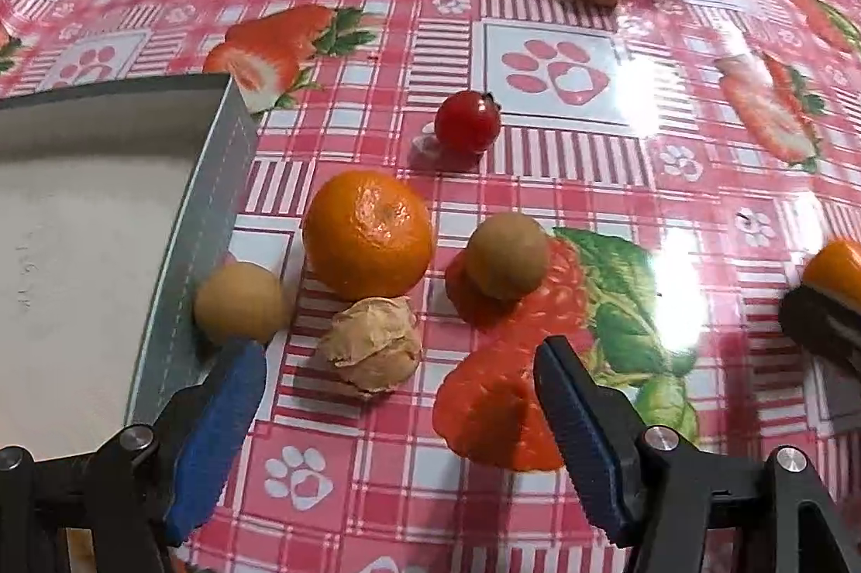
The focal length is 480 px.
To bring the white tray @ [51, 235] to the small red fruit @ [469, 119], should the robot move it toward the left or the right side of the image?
Right
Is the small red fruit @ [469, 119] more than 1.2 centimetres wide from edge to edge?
Yep
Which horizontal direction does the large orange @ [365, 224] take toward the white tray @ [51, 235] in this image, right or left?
Left
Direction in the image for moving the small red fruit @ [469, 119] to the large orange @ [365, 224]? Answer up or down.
Down
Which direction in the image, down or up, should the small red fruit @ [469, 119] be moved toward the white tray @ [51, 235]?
Down
